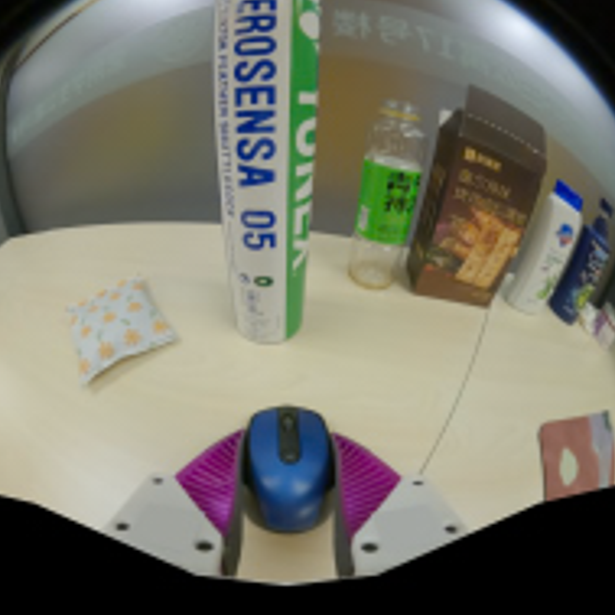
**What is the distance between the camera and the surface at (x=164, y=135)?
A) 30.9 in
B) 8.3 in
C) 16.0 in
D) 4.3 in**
C

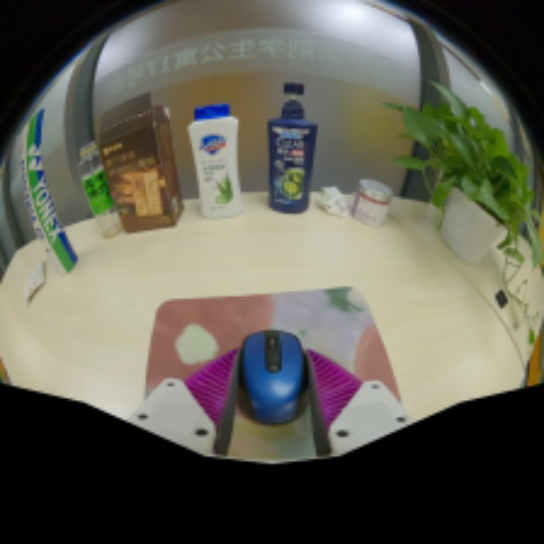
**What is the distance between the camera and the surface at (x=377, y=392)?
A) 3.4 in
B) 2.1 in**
A

